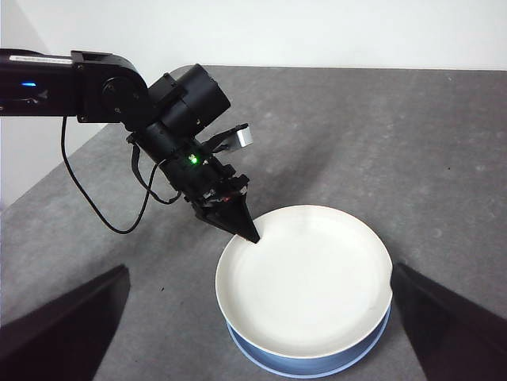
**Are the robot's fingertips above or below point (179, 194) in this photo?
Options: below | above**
below

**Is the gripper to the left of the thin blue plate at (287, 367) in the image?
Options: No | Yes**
Yes

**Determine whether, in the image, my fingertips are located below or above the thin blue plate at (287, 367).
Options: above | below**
above

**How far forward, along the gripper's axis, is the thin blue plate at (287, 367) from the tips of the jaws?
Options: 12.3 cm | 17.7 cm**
17.7 cm

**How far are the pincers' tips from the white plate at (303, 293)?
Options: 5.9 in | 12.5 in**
12.5 in

